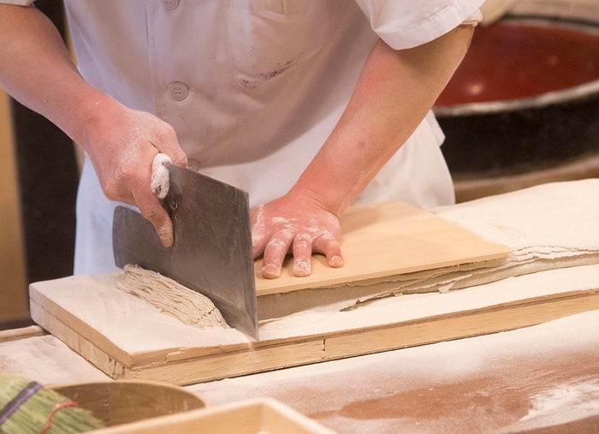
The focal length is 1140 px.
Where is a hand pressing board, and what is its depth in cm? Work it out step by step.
Pixel: (388, 248)
Opposite edges: (257, 271), (506, 246)
Apparent span = √((506 − 257)² + (271 − 246)²) = 250 px
Physical span ≈ 28.1 cm
Depth = focal length × physical span / apparent span = 1140 × 28.1 / 250 = 128.1 cm
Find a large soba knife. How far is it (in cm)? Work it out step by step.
Pixel: (198, 243)
Opposite edges: (117, 207), (257, 335)
Apparent span = √((257 − 117)² + (335 − 207)²) = 190 px
Physical span ≈ 19.4 cm
Depth = focal length × physical span / apparent span = 1140 × 19.4 / 190 = 116.4 cm
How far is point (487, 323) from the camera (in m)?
1.22
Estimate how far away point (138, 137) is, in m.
1.21
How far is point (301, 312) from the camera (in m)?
1.20
